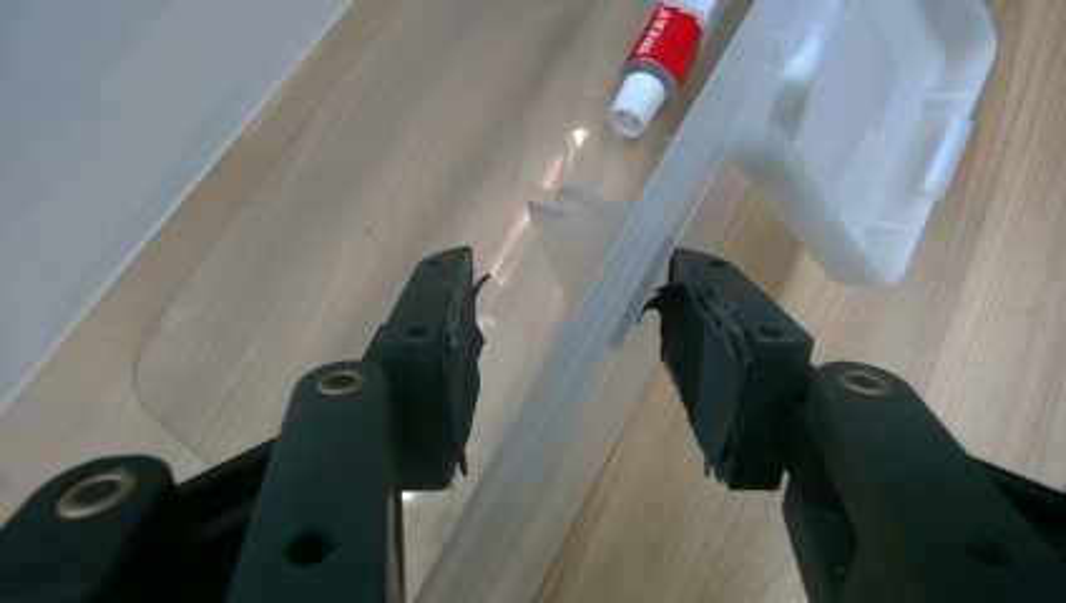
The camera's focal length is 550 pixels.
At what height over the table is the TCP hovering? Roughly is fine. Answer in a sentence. The tool tip's height over the table is 60 mm.
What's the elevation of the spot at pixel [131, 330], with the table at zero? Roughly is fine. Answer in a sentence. Measured up from the table, the spot at pixel [131, 330] is at 0 mm.
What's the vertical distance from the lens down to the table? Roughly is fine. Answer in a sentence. The camera is 164 mm above the table.
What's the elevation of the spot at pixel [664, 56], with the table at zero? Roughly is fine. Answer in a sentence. The spot at pixel [664, 56] is 20 mm above the table.
